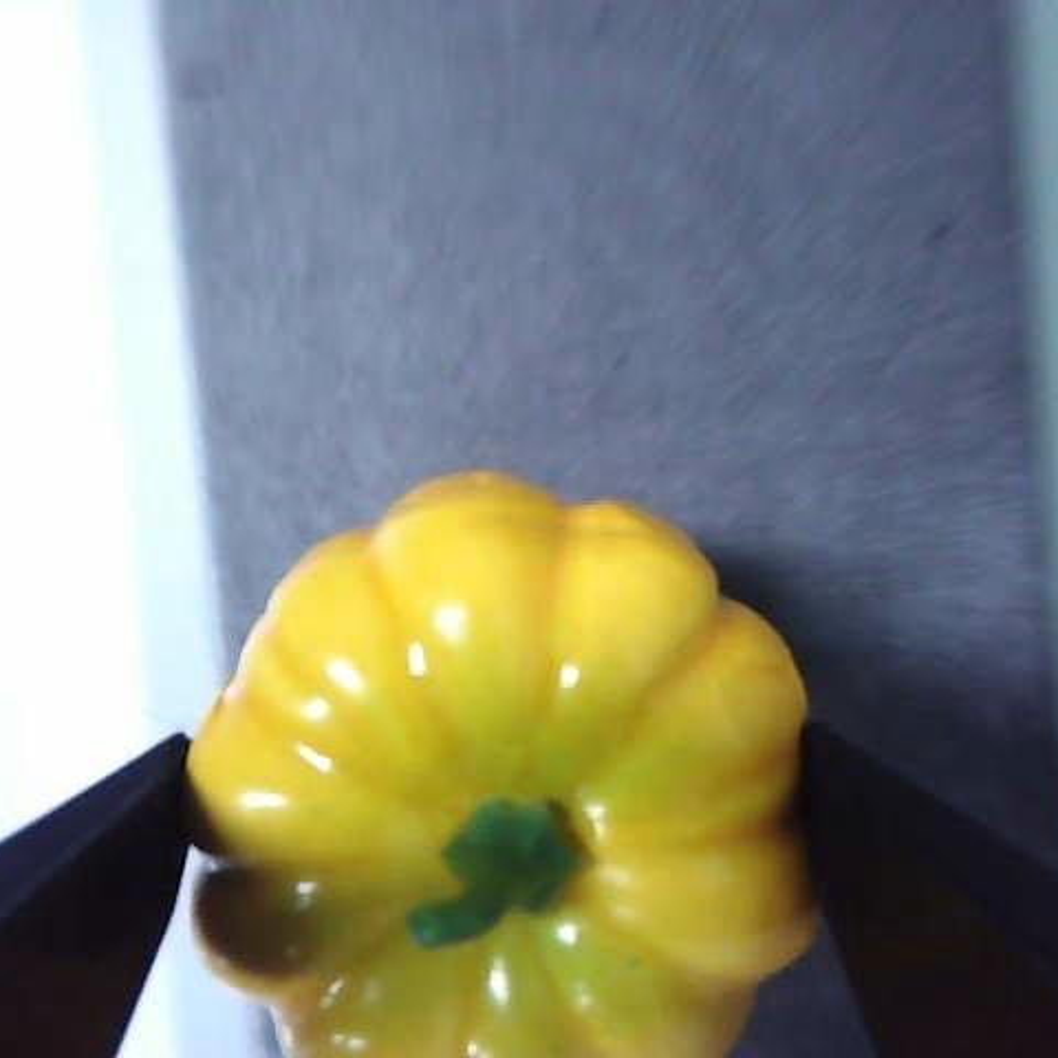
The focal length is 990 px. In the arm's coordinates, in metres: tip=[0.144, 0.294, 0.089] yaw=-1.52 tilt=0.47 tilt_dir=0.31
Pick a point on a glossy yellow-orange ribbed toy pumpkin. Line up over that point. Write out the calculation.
Glossy yellow-orange ribbed toy pumpkin: at (510, 847)
Spot straight below the gripper: (501, 764)
Offset right in the image ≈ 0.003 m
Offset up in the image ≈ -0.007 m
Image right, in the arm's axes = (cos(yaw), sin(yaw)) = (cos(-1.52), sin(-1.52)) = (0.051, -0.999)
Image up, in the arm's axes = (-sin(yaw), cos(yaw)) = (0.999, 0.051)
Move = offset right × image right + offset up × image up = 0.003 × (0.051, -0.999) + (-0.007) × (0.999, 0.051) = (-0.007, -0.003) m
Goal = tip + move = (0.144, 0.294) + (-0.007, -0.003) = (0.137, 0.291) m
Distance to move = √((-0.007)² + (-0.003)²) = 0.008 m
Lined up before the move (within 0.02 m)? 0.008 < 0.02, so yes
